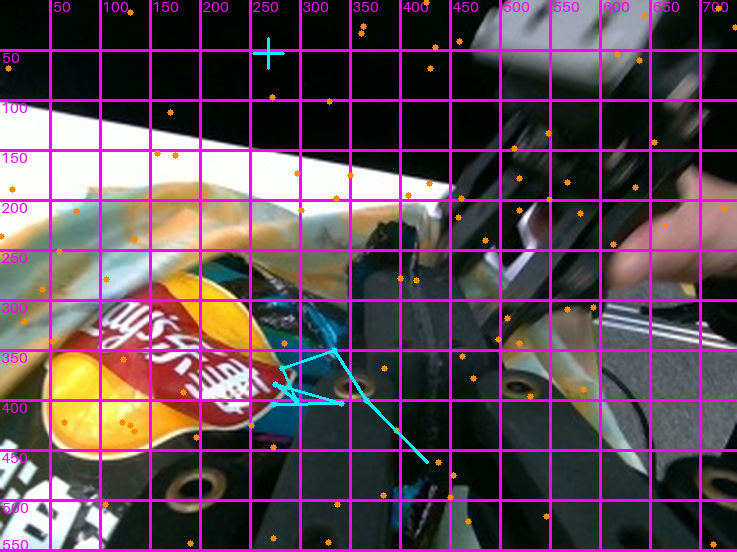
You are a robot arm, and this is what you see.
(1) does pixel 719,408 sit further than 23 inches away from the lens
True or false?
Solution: true
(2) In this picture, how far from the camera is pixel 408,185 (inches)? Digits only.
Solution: 16.3
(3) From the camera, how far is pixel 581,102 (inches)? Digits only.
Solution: 7.0
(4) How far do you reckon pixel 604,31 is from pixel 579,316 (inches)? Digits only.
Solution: 8.2
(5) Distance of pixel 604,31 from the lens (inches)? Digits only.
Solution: 6.3
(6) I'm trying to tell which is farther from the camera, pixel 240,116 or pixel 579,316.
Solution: pixel 240,116
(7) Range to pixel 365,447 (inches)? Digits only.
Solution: 2.4
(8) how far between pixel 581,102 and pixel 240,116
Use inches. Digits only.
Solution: 48.6
